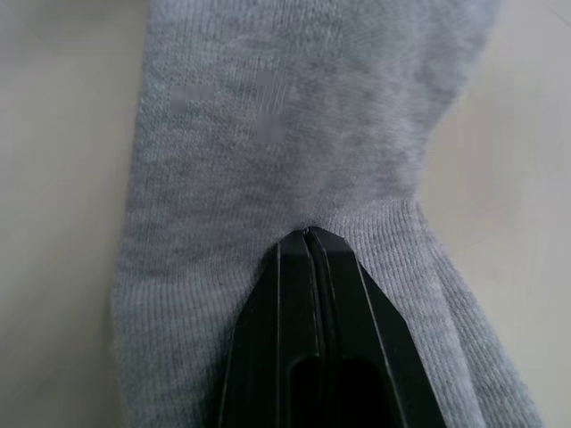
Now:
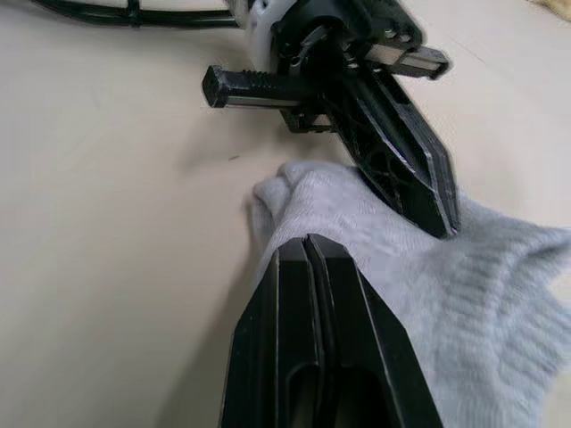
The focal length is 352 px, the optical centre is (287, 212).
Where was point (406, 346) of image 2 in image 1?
on the gripper
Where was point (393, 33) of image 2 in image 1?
moved
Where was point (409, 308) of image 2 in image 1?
moved
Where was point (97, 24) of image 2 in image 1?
out of view
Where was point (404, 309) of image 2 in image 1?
moved
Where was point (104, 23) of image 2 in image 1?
out of view
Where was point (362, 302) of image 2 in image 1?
on the gripper
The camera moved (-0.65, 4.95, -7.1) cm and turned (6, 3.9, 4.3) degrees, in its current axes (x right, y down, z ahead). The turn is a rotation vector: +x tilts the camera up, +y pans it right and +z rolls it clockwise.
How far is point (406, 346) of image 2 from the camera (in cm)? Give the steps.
In image 1: it moves with the camera, so can't triangulate
Depth ≈ 6.2 cm
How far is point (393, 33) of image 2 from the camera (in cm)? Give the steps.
In image 1: it moved, so can't triangulate
Depth ≈ 12.3 cm
